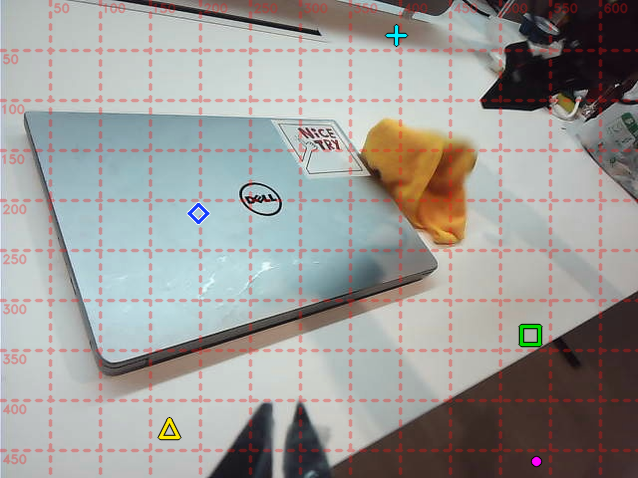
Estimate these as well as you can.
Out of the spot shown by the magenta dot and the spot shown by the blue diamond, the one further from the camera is the spot shown by the magenta dot.
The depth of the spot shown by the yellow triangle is 0.281 m.
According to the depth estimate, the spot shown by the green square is 0.492 m from the camera.
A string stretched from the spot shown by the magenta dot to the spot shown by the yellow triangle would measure 1.350 m.
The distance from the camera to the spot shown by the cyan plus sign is 0.898 m.
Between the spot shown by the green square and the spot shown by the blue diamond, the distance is 0.369 m.
